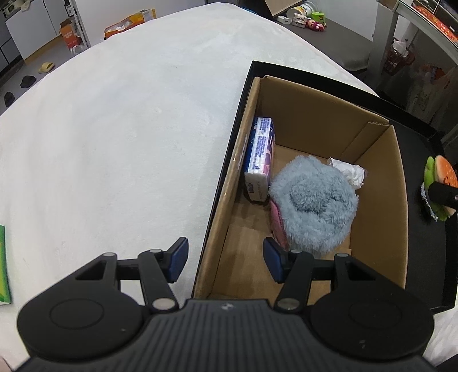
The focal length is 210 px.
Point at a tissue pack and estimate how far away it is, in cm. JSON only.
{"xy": [261, 142], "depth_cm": 18.6}
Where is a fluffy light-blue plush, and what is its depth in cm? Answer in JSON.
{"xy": [315, 200], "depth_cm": 16.0}
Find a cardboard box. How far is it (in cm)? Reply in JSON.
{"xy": [350, 133], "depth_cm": 19.7}
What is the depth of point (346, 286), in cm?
6.3
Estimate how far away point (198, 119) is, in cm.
27.2
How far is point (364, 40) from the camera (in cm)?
52.3
